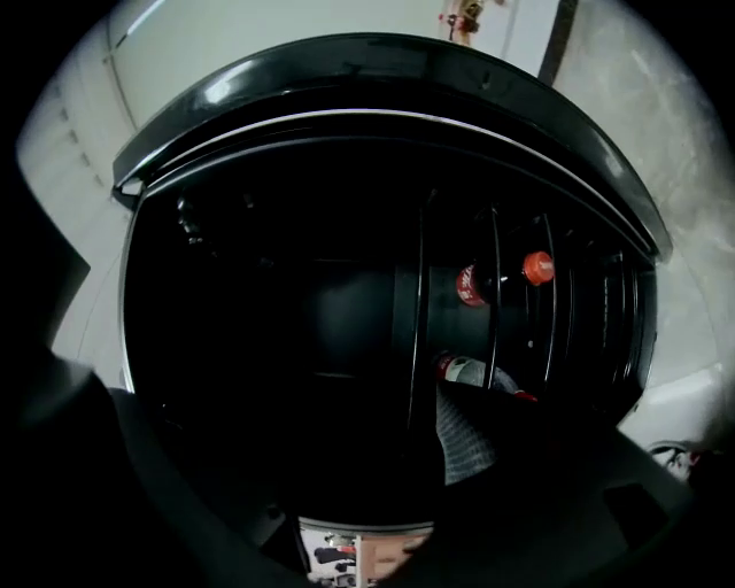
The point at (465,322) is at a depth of 0.359 metres.
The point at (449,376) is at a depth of 0.243 metres.
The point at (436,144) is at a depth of 0.100 metres.
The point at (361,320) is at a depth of 0.407 metres.
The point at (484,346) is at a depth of 0.352 metres.
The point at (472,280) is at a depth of 0.206 metres.
